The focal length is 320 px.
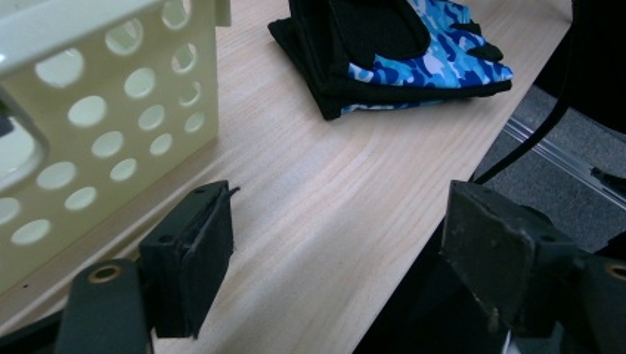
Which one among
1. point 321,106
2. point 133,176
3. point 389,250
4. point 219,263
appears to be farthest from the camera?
point 321,106

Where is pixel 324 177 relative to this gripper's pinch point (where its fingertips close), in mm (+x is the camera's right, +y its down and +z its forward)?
(-5, -7, 34)

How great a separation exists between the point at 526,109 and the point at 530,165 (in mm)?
299

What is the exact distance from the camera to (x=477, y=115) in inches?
7.41

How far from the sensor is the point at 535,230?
68 mm

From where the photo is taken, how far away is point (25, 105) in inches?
2.61

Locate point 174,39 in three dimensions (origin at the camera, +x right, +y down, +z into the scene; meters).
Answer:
(-0.038, -0.038, 0.087)

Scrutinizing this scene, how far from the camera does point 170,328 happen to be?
0.07m

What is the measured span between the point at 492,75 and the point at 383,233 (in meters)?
0.12

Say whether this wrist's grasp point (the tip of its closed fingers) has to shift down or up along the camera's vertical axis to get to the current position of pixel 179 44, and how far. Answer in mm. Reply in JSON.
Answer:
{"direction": "up", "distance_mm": 45}

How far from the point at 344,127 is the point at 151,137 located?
3.61 inches

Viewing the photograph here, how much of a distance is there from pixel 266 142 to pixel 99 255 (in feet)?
0.26

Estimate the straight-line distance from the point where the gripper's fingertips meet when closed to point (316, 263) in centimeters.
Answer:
3.1

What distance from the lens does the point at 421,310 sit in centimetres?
23.5

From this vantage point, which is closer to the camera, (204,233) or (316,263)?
(204,233)

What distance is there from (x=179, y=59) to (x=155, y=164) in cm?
4.4

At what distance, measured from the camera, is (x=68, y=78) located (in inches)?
2.76

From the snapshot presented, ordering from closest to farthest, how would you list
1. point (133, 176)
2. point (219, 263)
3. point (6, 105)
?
1. point (6, 105)
2. point (219, 263)
3. point (133, 176)

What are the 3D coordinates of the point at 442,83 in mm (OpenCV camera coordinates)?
(68, -49, 168)

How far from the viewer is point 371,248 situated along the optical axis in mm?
135

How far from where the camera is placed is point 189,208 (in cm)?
7.8

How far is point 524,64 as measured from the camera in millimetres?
223

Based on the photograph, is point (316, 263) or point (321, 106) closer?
point (316, 263)

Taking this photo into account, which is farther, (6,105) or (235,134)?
(235,134)

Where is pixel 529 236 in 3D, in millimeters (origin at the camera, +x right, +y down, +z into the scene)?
(45, 12, 66)

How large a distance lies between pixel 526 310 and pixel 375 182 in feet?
0.29

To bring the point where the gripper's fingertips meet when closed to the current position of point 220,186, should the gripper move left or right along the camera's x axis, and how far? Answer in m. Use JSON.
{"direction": "left", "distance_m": 0.036}
